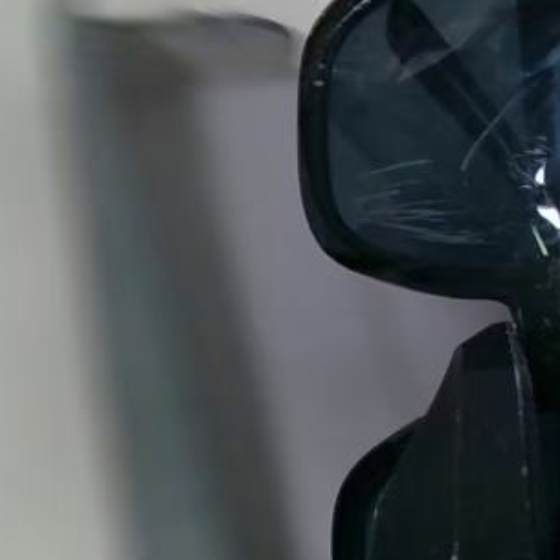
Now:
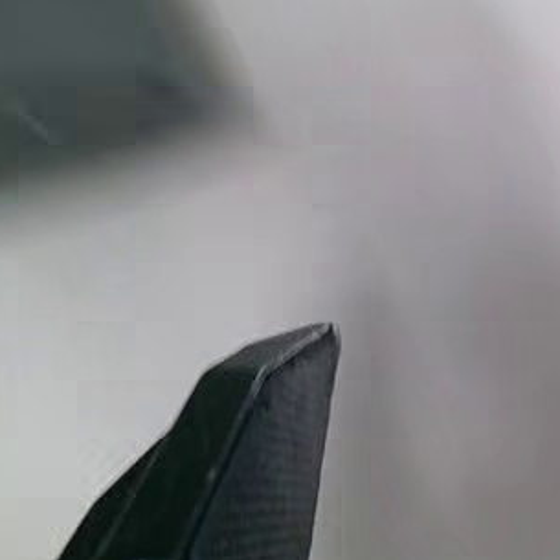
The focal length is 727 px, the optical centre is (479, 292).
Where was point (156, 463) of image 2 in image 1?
on the gripper
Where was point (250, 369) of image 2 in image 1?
on the gripper
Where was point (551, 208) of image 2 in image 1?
out of view
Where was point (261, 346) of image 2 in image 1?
on the gripper
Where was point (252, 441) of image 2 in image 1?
on the gripper
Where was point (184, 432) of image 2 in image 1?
on the gripper
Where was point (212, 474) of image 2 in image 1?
on the gripper
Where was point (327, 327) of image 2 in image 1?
on the gripper
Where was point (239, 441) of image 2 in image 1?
on the gripper
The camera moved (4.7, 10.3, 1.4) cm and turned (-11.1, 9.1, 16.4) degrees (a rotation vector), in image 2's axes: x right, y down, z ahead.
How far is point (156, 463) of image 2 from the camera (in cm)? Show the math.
In image 1: it moves with the camera, so can't triangulate
Depth ≈ 6.5 cm
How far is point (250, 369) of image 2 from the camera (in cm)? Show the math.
In image 1: it moves with the camera, so can't triangulate
Depth ≈ 7.5 cm
